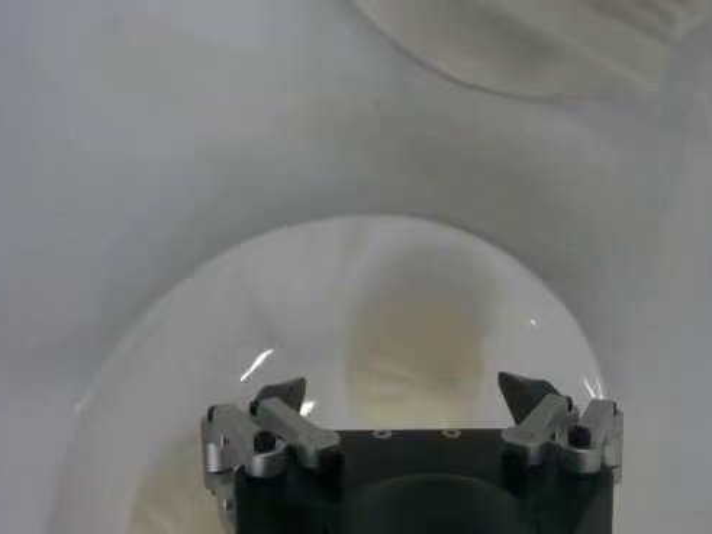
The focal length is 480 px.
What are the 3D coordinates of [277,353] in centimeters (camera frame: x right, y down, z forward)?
(-4.1, 4.6, 25.7)

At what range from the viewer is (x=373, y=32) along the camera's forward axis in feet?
0.908

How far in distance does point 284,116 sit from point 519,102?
0.485 ft

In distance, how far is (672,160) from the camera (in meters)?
0.325

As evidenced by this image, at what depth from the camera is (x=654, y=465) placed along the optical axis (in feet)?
1.054

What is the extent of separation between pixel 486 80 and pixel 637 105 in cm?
11.7

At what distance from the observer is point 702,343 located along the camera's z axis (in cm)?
33.1

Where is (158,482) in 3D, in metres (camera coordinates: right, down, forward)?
(-0.098, 0.108, 0.241)

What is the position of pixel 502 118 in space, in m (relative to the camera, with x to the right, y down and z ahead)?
(0.092, -0.093, 0.295)

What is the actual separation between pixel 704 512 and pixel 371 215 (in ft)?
1.083

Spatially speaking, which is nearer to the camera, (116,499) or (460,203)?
(116,499)

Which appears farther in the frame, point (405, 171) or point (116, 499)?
point (405, 171)

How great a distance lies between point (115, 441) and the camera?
233 mm

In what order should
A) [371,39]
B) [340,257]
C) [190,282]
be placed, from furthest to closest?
[371,39] → [340,257] → [190,282]

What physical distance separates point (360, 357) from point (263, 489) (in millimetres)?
135

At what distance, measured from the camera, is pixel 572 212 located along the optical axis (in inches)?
12.05

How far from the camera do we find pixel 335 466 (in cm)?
14.8

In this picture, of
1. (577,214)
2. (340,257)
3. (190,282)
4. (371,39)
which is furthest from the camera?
(577,214)

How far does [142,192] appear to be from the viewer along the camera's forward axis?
9.83 inches

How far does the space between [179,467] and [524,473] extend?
178 millimetres

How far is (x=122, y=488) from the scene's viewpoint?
0.236 meters

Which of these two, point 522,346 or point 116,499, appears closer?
point 116,499

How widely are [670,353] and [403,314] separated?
20.7 cm
